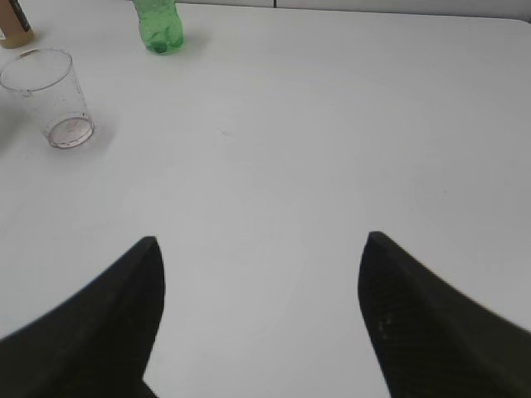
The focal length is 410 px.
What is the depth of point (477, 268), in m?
0.359
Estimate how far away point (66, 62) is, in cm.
45.0
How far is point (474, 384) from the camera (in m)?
0.064
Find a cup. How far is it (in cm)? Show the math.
Location: (50, 99)
Endpoints: (28, 50), (61, 148)
Apparent size = √((61 - 28)² + (148 - 50)²) = 103 px
Real size ≈ 11.0 cm
Depth = focal length × real size / apparent size = 410 × 11.0 / 103 = 43.8 cm
